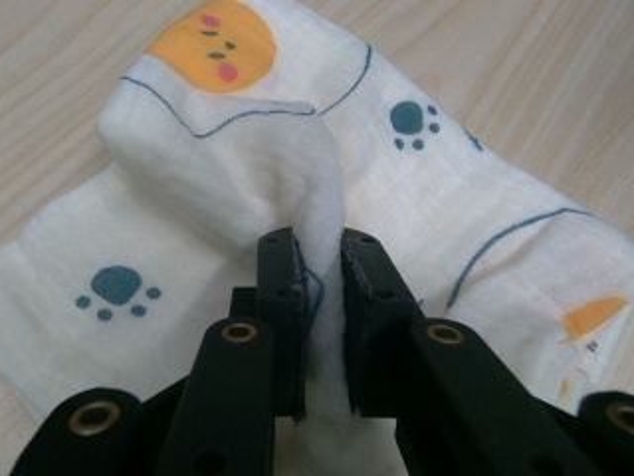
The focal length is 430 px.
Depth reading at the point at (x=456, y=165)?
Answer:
108 millimeters
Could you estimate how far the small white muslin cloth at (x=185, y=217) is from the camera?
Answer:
101 millimeters
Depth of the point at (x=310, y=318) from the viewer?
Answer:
92 millimeters
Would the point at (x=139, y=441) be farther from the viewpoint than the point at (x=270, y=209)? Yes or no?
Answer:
no
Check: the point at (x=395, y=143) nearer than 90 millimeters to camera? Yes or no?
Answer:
no
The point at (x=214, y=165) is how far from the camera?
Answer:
100 millimeters
